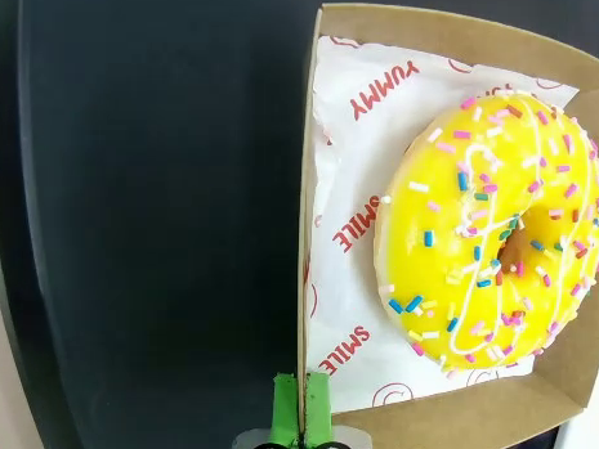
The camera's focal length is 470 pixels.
Give me the depth of point column 446, row 203. Use millimetres. Roughly is fine.
About 122 mm.
Which lies at a shorter distance from the camera: point column 448, row 102 or point column 70, row 391?
I'd say point column 448, row 102.
Estimate the real-world distance between point column 351, row 282 and the yellow-iced sprinkled donut at pixel column 494, row 236. Use millimetres. Roughly is fine.
I'd say 48 mm.
Depth ordering question: the yellow-iced sprinkled donut at pixel column 494, row 236 in front of point column 168, row 277 relative to the camera?
yes
